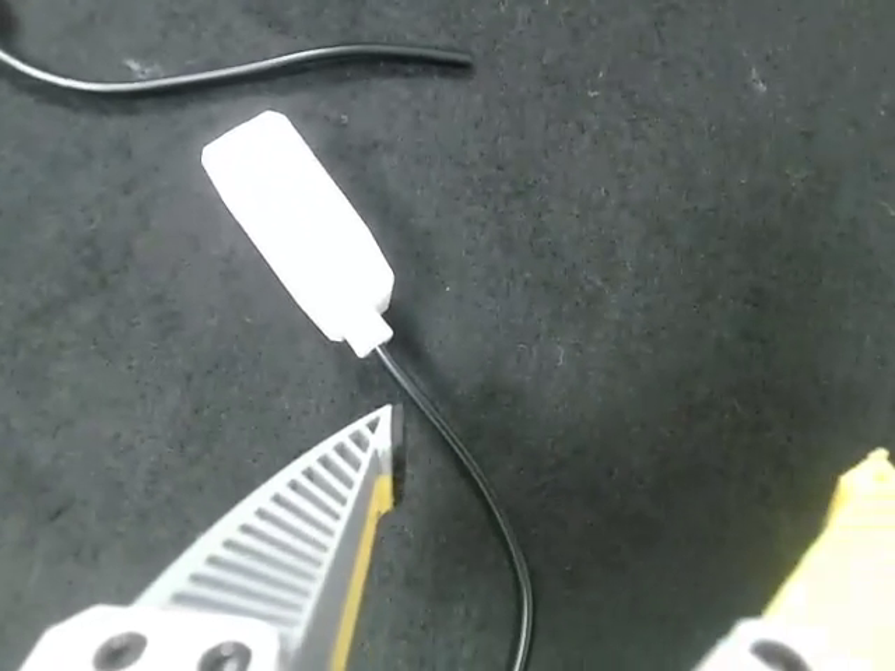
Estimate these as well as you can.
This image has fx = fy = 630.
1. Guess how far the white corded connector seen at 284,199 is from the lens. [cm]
~14 centimeters
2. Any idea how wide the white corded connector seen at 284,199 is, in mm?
~22 millimeters
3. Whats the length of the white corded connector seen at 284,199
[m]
~0.06 meters
